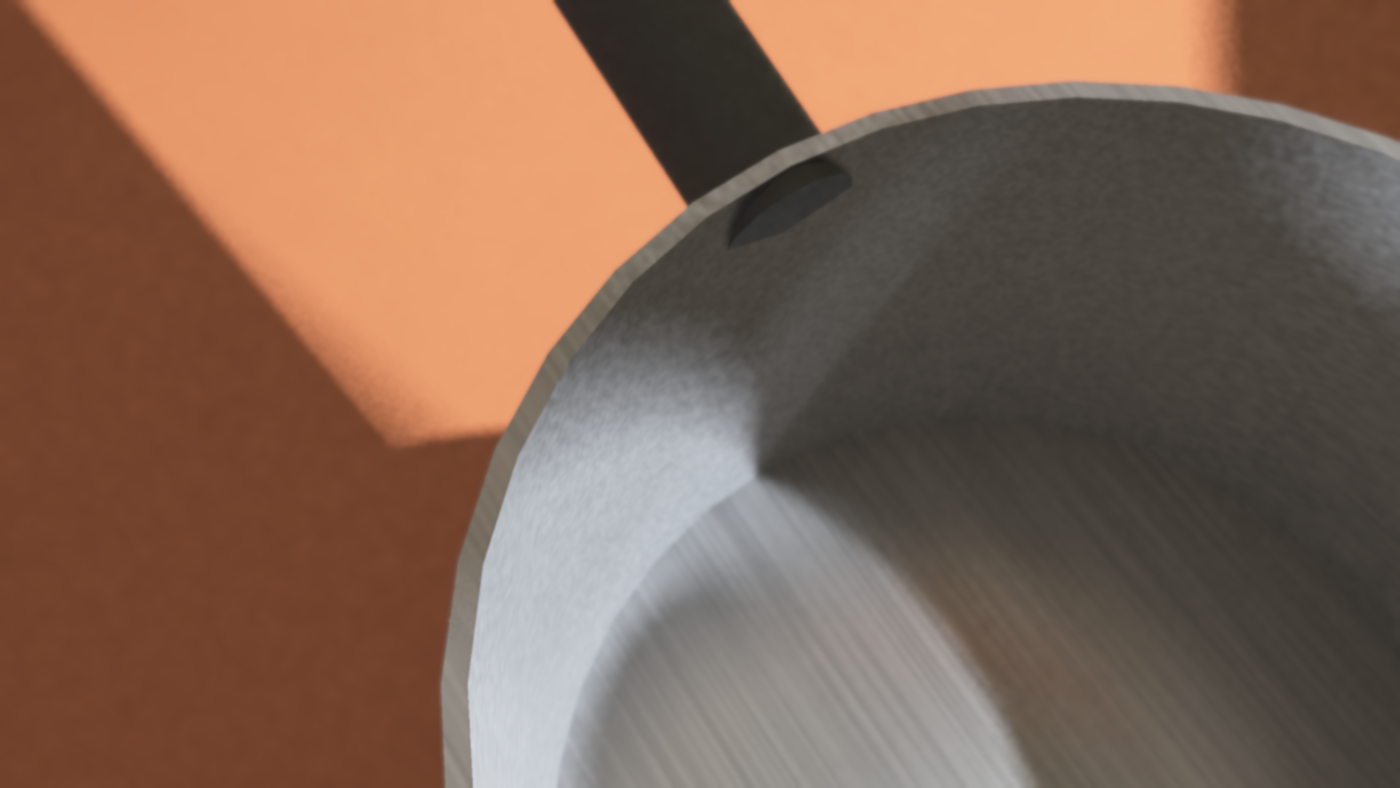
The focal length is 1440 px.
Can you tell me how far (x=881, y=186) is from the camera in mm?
210

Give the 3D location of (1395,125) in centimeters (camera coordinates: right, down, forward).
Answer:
(15.6, -6.0, 32.3)

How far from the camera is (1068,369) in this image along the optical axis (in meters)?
0.26

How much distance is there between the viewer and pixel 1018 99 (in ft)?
0.66

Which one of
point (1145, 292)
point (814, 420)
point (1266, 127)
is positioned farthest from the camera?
point (814, 420)

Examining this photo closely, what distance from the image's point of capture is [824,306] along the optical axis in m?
0.23

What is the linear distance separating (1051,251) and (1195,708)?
0.284ft

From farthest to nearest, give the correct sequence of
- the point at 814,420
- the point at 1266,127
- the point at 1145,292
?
the point at 814,420, the point at 1145,292, the point at 1266,127

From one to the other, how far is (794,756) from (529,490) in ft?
0.30

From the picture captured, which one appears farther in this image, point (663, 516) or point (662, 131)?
point (663, 516)

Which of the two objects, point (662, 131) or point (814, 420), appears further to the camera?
point (814, 420)

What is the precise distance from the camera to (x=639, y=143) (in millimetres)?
316

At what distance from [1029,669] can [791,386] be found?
2.61 inches

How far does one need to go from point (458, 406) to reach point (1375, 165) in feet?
0.55

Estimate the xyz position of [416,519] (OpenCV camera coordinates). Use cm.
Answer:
(-5.4, 2.4, 27.2)

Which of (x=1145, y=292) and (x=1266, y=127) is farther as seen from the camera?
(x=1145, y=292)

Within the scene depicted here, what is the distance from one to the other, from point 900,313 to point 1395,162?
7.9cm

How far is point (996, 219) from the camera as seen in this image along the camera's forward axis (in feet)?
0.74

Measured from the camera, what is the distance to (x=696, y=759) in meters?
0.25

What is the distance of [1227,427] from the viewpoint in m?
0.26

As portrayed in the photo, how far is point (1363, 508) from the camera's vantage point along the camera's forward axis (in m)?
0.25

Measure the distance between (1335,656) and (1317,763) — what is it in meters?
0.02

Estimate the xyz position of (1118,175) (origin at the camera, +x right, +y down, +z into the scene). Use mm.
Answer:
(63, -33, 216)
